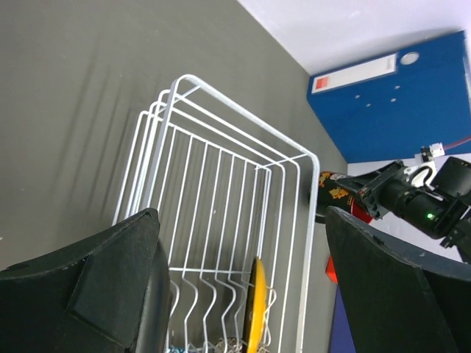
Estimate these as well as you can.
The distance separating the yellow plate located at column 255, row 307 from the fingertips is 10.2 inches.
